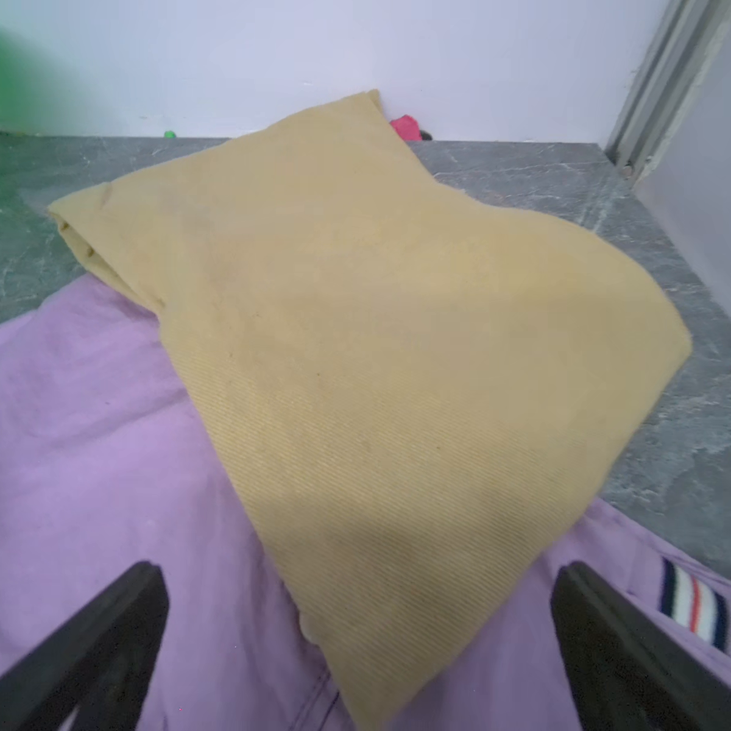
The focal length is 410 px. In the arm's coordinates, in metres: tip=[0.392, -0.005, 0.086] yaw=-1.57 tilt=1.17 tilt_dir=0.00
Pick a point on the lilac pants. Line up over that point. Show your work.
Lilac pants: at (21, 474)
Going straight down, the gripper lands at: (350, 635)
Offset right in the image ≈ -0.138 m
Offset up in the image ≈ 0.053 m
Image right, in the arm's axes = (cos(yaw), sin(yaw)) = (cos(-1.57), sin(-1.57)) = (0.001, -1.000)
Image up, in the arm's axes = (-sin(yaw), cos(yaw)) = (1.000, 0.001)
Move = offset right · image right + offset up · image up = -0.138 · (0.001, -1.000) + 0.053 · (1.000, 0.001) = (0.053, 0.138) m
Target = tip + move = (0.392, -0.005) + (0.053, 0.138) = (0.445, 0.133) m
Distance to move = √(0.053² + 0.138²) = 0.148 m
Lined up before moving (within 0.02 m)? 0.148 ≥ 0.02, so no
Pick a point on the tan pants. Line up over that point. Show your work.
Tan pants: at (370, 348)
Going straight down, the gripper lands at: (350, 635)
Offset right in the image ≈ 0.008 m
Offset up in the image ≈ 0.107 m
Image right, in the arm's axes = (cos(yaw), sin(yaw)) = (cos(-1.57), sin(-1.57)) = (0.001, -1.000)
Image up, in the arm's axes = (-sin(yaw), cos(yaw)) = (1.000, 0.001)
Move = offset right · image right + offset up · image up = 0.008 · (0.001, -1.000) + 0.107 · (1.000, 0.001) = (0.107, -0.008) m
Target = tip + move = (0.392, -0.005) + (0.107, -0.008) = (0.499, -0.013) m
Distance to move = √(0.107² + (-0.008)²) = 0.107 m
Lined up before moving (within 0.02 m)? 0.107 ≥ 0.02, so no
